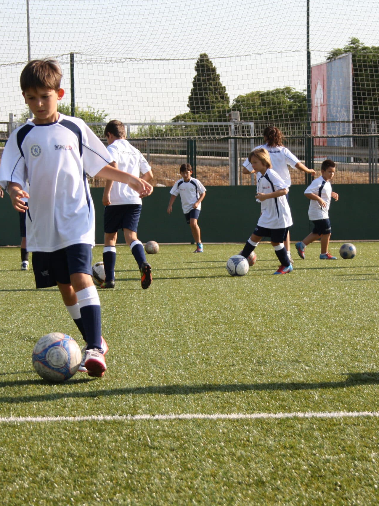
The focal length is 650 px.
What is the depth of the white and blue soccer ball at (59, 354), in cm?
371.9
